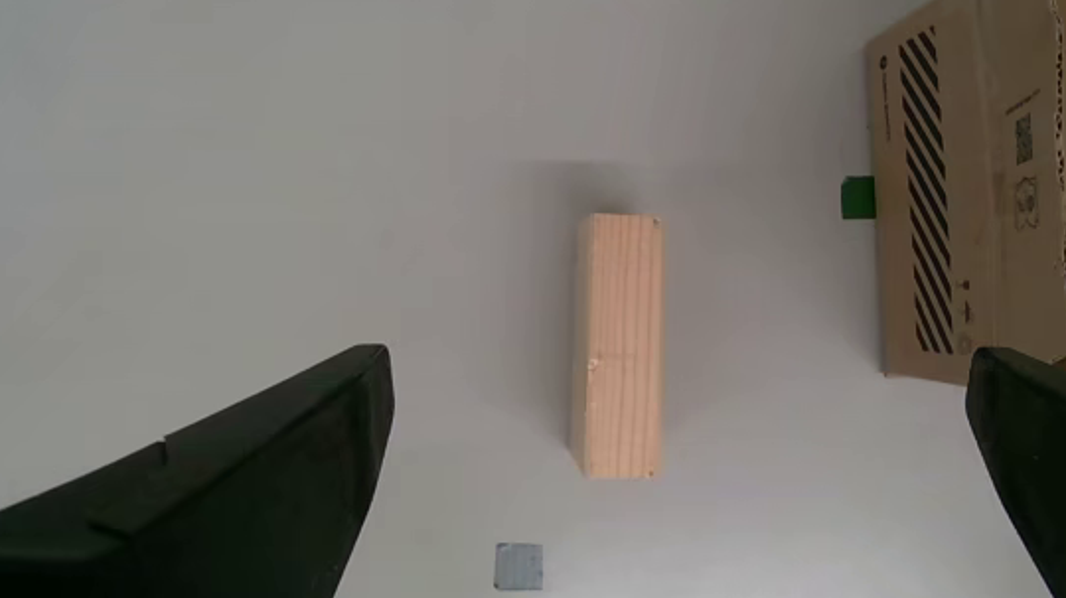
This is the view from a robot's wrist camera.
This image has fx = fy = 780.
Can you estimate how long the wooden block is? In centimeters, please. approx. 12.2 cm
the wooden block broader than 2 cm yes
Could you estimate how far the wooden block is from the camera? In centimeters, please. approx. 36.5 cm
